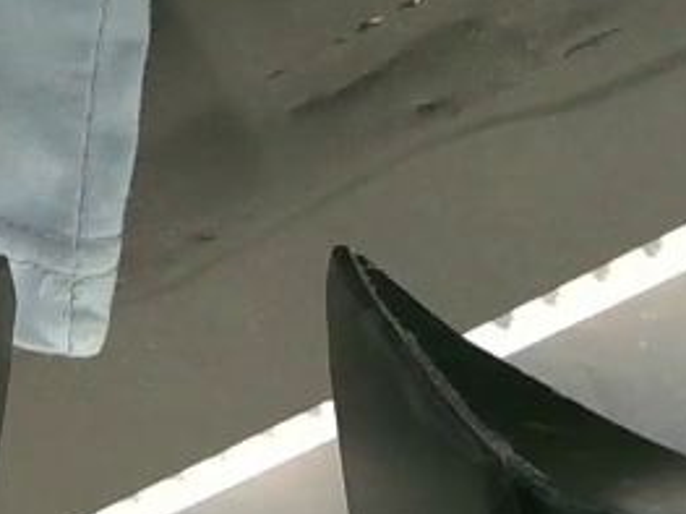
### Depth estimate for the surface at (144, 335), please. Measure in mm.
Approximately 191 mm.

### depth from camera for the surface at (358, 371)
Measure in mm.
125 mm, roughly.

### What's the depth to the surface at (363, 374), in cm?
The surface at (363, 374) sits about 12.1 cm away.

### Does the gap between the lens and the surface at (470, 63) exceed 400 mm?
Nope.

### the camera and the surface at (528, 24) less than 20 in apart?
Yep.

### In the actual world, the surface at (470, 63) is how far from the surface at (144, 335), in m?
roughly 0.077 m

